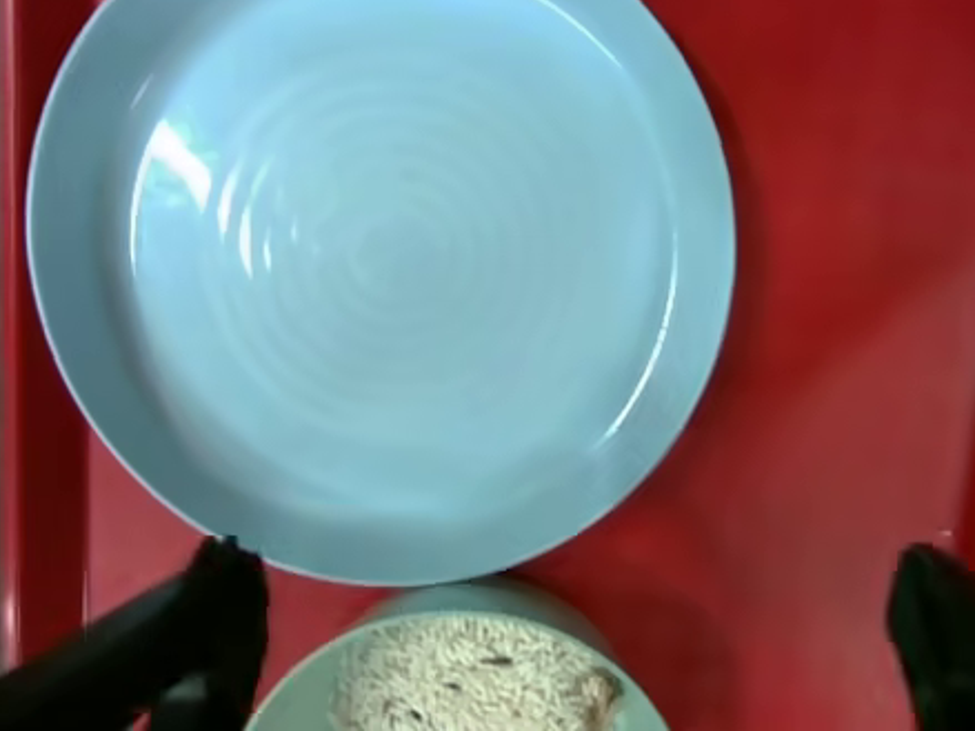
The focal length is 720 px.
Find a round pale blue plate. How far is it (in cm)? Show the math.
Position in the image: (389, 243)
Edge pixels: (29, 258), (736, 258)
Size in the image = 736 - 29 = 707 px
Real size ≈ 19.2 cm
Distance = focal length * real size / size in the image = 720 * 19.2 / 707 = 19.6 cm
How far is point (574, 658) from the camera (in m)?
0.217
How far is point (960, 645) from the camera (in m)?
0.078
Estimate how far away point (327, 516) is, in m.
0.211
